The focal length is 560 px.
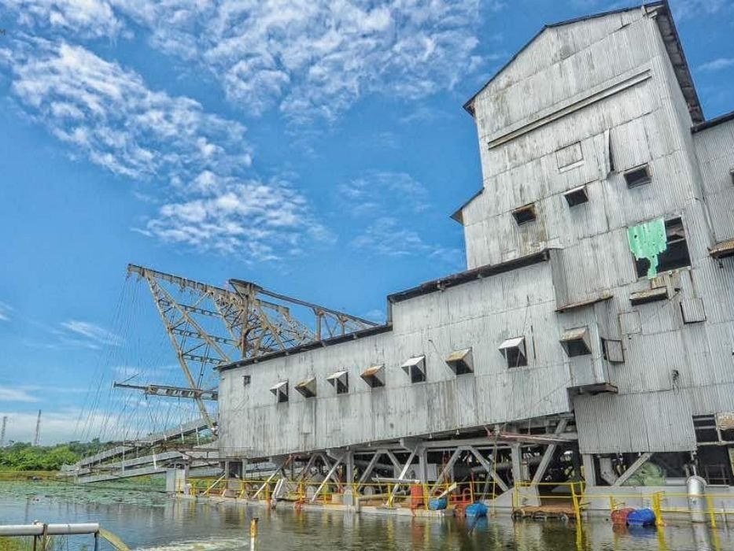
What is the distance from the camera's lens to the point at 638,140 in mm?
25569

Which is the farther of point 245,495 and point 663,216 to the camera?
point 245,495

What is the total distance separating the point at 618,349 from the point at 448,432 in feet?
28.3

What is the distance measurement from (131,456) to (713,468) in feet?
163

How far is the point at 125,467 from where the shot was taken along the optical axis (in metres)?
56.4

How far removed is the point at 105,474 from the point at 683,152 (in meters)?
56.1

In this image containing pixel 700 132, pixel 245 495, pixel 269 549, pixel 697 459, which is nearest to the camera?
pixel 269 549

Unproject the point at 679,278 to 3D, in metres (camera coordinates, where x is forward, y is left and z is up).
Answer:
(23.22, -12.82, -0.12)

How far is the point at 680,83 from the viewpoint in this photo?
1183 inches

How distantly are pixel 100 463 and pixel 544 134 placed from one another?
5353 cm

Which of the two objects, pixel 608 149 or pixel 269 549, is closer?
pixel 269 549

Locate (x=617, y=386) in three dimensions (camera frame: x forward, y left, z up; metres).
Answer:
(23.58, -10.48, -4.63)

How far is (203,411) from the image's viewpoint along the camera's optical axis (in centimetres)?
4914

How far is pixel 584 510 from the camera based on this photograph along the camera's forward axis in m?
22.9

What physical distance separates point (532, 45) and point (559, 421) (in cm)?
1987

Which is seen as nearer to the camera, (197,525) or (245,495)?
(197,525)

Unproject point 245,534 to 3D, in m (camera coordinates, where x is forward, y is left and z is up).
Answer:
(20.61, 4.52, -9.56)

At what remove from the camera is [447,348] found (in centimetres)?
2762

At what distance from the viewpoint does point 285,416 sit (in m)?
34.3

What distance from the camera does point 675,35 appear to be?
27823mm

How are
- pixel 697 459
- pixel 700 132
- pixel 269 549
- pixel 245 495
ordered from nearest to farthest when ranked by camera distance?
pixel 269 549
pixel 697 459
pixel 700 132
pixel 245 495

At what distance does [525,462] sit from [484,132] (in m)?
17.6

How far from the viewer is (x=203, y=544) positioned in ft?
58.1
